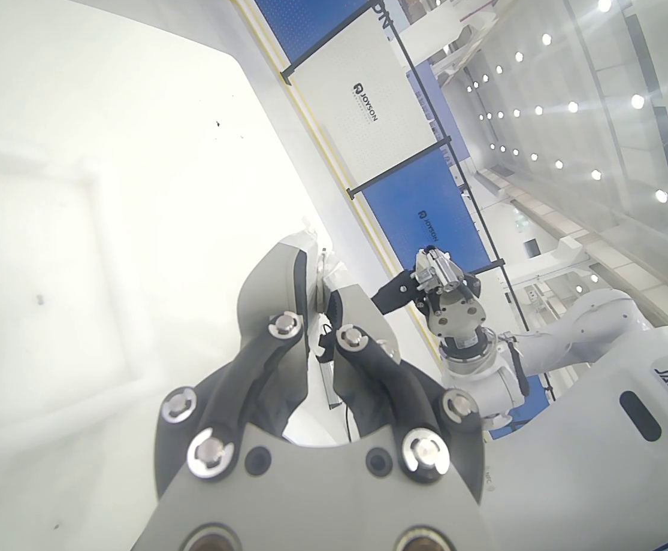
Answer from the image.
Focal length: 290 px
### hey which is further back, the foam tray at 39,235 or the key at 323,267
the foam tray

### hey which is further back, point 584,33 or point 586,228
point 586,228

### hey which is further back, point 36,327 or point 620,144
point 620,144

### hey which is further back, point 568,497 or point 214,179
point 214,179

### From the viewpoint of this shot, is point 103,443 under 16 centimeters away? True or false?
false

